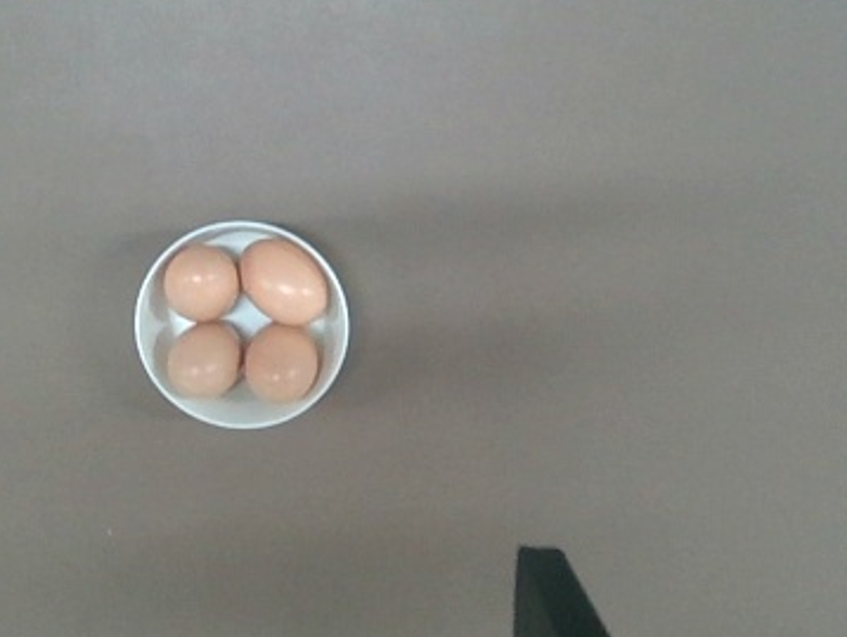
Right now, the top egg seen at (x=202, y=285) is 0.345 m from the gripper tips.
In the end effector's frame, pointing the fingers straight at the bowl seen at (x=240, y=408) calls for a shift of 0.029 m left and 0.080 m down.
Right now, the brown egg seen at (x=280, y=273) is 0.351 m from the gripper tips.
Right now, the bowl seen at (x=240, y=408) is 0.364 m from the gripper tips.
